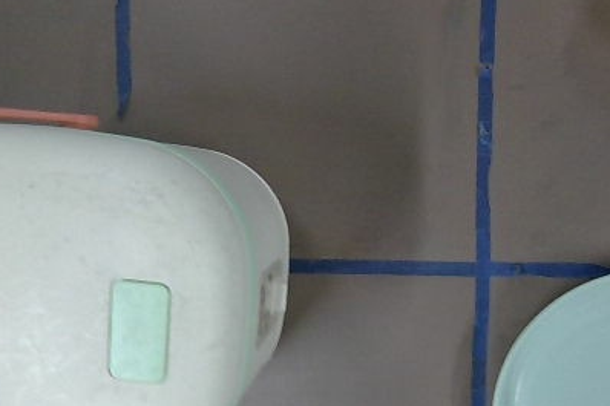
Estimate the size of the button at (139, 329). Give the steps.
True size ≈ 4.5 cm
Edges: (138, 380), (141, 280)
Apparent size = √((141 − 138)² + (380 − 280)²) = 100 px
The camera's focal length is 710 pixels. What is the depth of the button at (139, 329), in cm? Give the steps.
Distance = focal length × true size ÷ apparent size = 710 × 4.5 ÷ 100 = 31.9 cm
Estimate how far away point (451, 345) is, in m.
0.491
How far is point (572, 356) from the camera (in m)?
0.476
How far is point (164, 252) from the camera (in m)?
0.305
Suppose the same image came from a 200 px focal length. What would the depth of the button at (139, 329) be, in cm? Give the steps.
Distance = focal length × true size ÷ apparent size = 200 × 4.5 ÷ 100 = 9.0 cm
